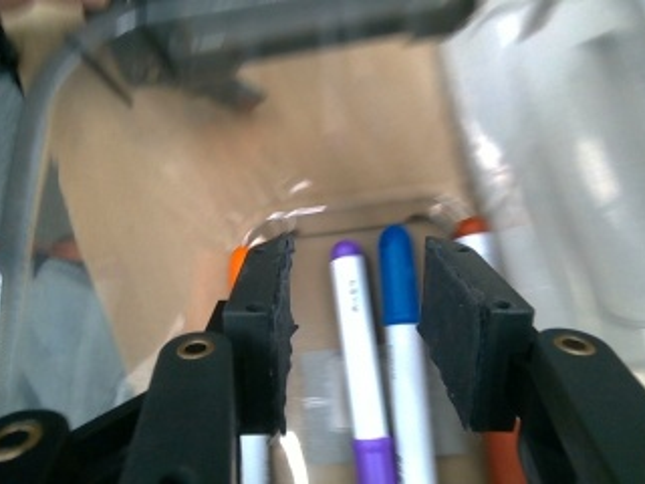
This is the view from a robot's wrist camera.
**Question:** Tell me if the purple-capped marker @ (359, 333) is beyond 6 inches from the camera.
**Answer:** Yes.

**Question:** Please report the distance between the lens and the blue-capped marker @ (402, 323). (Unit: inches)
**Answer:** 7.6 inches.

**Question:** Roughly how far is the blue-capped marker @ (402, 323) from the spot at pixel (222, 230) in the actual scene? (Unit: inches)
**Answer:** 4.3 inches.

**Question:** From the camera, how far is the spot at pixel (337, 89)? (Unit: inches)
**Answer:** 10.2 inches.

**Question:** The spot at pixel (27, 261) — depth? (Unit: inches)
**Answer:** 4.3 inches.

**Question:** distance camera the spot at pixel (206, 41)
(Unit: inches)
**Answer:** 5.2 inches.

